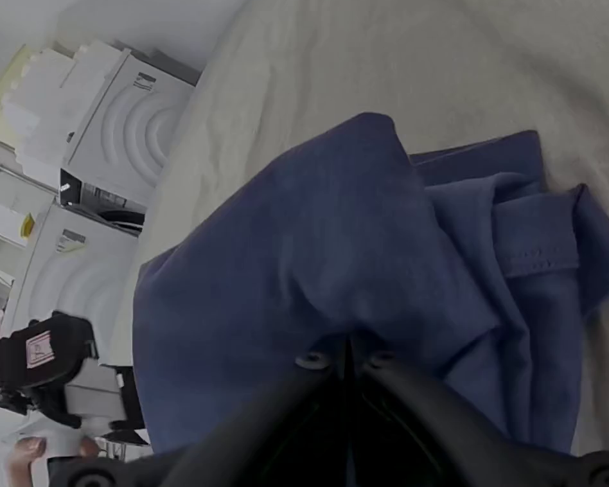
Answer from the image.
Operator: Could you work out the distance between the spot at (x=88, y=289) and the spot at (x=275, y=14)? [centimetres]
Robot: 90.2cm
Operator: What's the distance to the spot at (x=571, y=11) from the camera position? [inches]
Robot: 3.3in
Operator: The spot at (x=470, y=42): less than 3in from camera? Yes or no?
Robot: no
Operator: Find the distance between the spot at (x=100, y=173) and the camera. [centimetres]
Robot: 105.9cm
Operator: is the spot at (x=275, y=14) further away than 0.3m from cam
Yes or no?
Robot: yes
